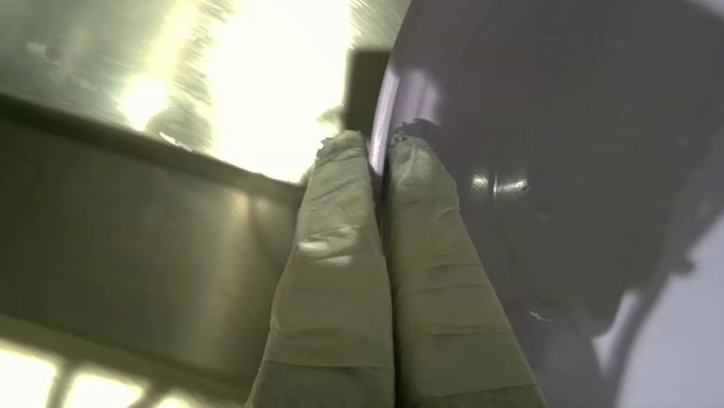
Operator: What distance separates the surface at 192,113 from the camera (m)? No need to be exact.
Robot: 0.34
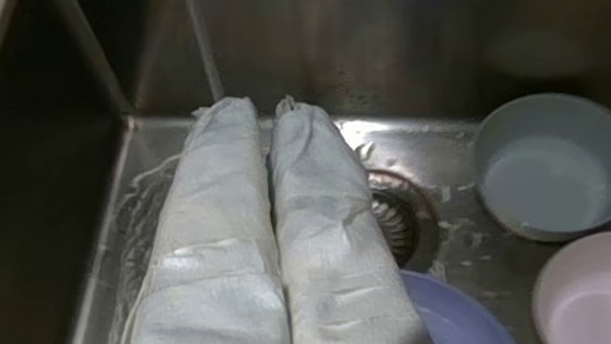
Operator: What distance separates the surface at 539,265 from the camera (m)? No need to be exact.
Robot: 0.62
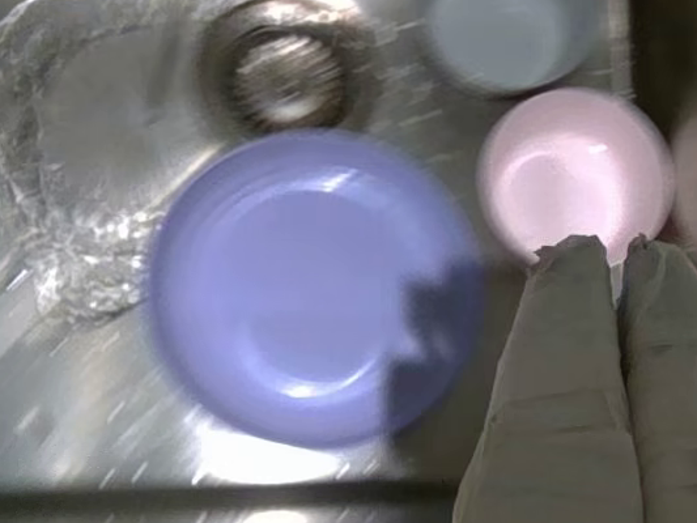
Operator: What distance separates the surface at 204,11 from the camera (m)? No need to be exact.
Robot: 0.60
